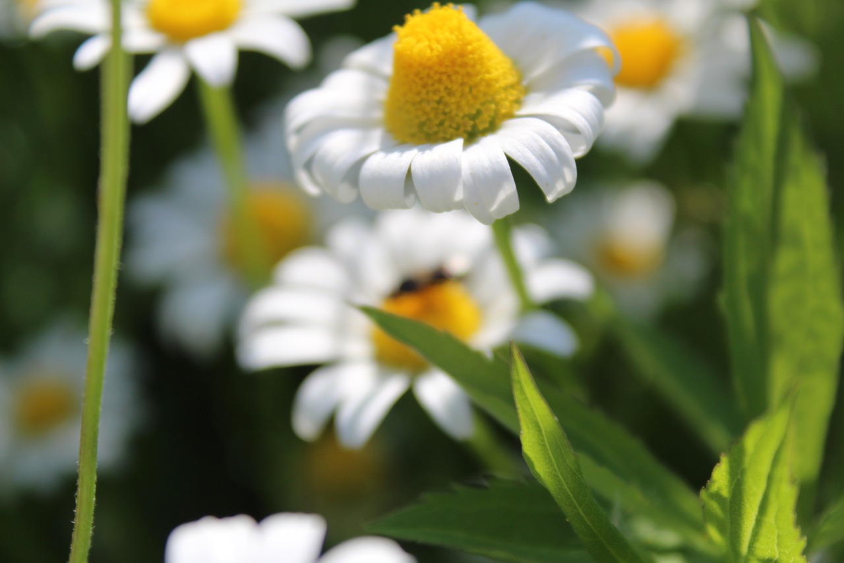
how long is the white daisy flower at (407, 288)
1: 4 cm
2: 3 cm
3: 2 cm
4: 7 cm
Answer:
4
how long is the yellow pollen disc at (428, 312)
1: 2 cm
2: 1 cm
Answer:
1
farther from camera: the broad green leaf at (581, 424) or the green stem at (235, 177)?
1: the green stem
2: the broad green leaf
Answer:
1
the depth at the yellow pollen disc at (428, 312)?
1: 28 cm
2: 14 cm
3: 54 cm
Answer:
1
Can you tell how far the white daisy flower at (407, 288) is from the camera?
1: 72 cm
2: 45 cm
3: 28 cm
Answer:
3
